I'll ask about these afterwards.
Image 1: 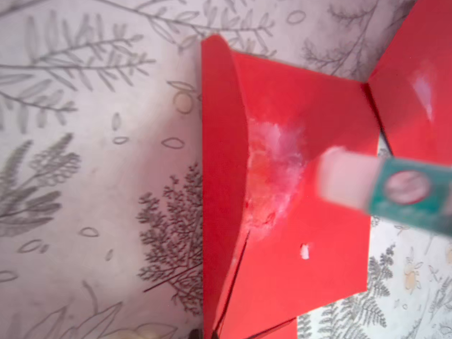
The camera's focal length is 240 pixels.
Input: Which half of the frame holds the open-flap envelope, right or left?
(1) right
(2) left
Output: 1
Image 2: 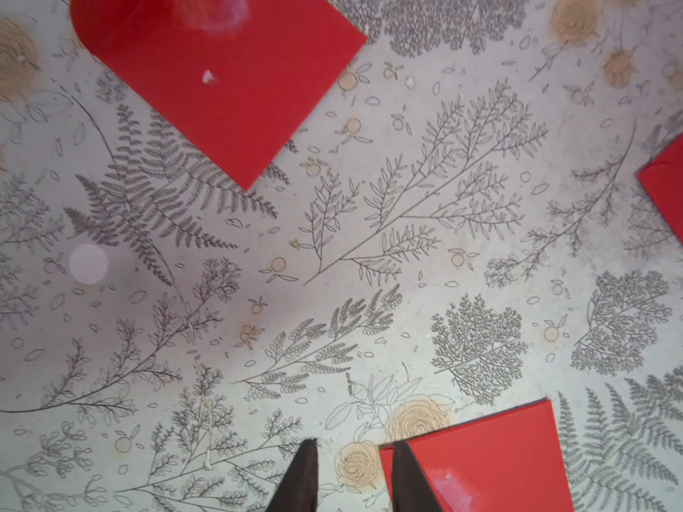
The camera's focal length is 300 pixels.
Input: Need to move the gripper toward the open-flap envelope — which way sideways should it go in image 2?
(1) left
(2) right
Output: 1
